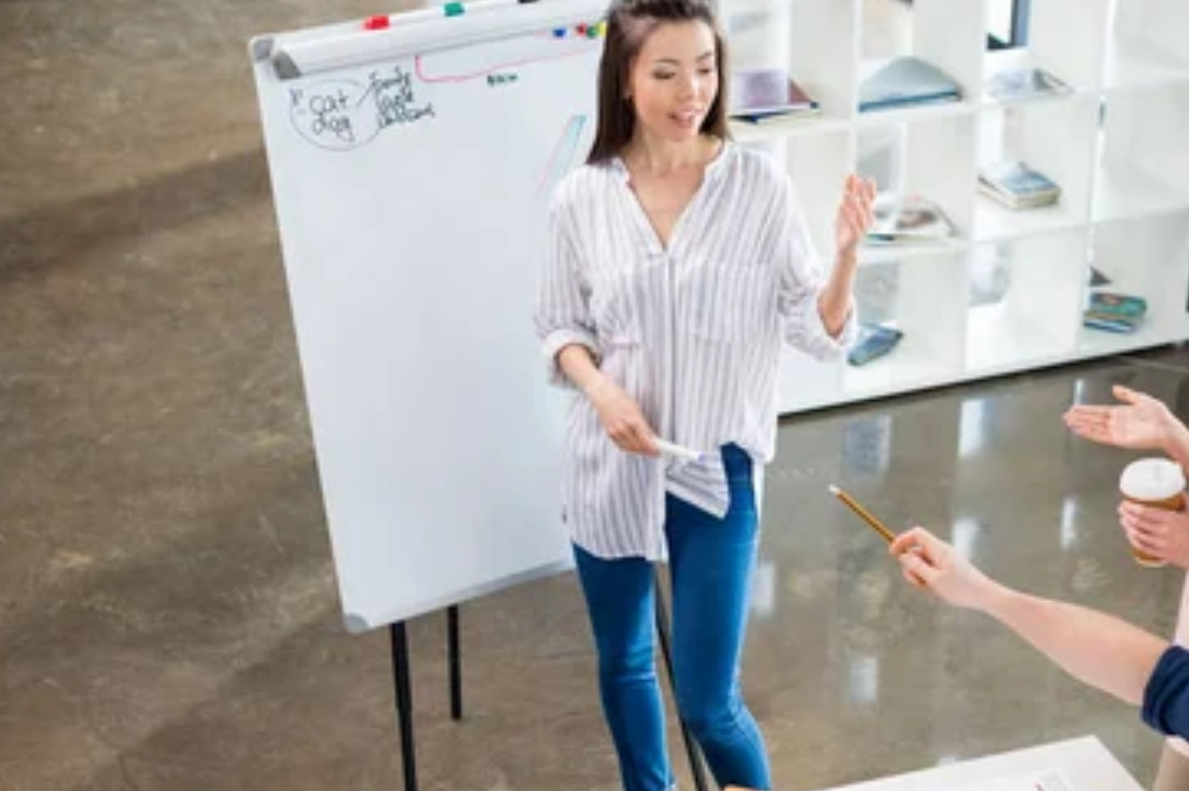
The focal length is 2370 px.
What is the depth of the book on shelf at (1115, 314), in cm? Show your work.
Edge pixels: (1083, 311), (1147, 311)
Physical size ≈ 17.1 cm
Size in the image = 1147 − 1083 = 64 px
Distance = focal length × physical size ÷ size in the image = 2370 × 17.1 ÷ 64 = 633.2 cm
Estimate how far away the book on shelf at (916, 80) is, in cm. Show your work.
Edge pixels: (857, 99), (961, 87)
Physical size ≈ 25.4 cm
Size in the image = √((961 − 857)² + (99 − 87)²) = 105 px
Distance = focal length × physical size ÷ size in the image = 2370 × 25.4 ÷ 105 = 573.3 cm
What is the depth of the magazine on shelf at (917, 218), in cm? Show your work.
Edge pixels: (869, 232), (956, 229)
Physical size ≈ 21.6 cm
Size in the image = √((956 − 869)² + (232 − 229)²) = 87 px
Distance = focal length × physical size ÷ size in the image = 2370 × 21.6 ÷ 87 = 588.4 cm
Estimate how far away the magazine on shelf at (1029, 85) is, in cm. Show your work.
Edge pixels: (986, 91), (1068, 84)
Physical size ≈ 20.4 cm
Size in the image = √((1068 − 986)² + (91 − 84)²) = 82 px
Distance = focal length × physical size ÷ size in the image = 2370 × 20.4 ÷ 82 = 589.6 cm
